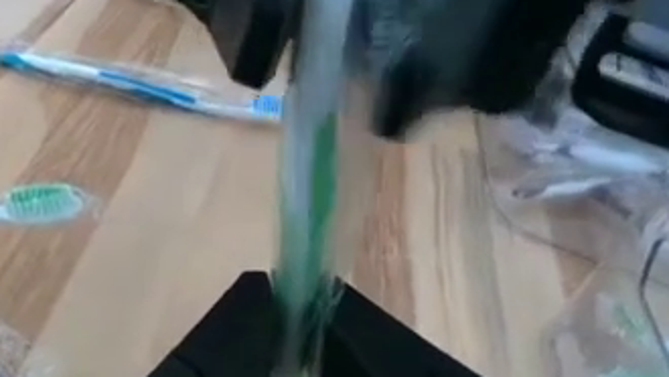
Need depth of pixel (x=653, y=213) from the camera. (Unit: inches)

19.7 inches

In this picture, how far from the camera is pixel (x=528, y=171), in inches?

19.1 inches

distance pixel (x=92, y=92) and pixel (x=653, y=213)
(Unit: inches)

15.4 inches

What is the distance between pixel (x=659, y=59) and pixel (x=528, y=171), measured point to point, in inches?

13.1 inches

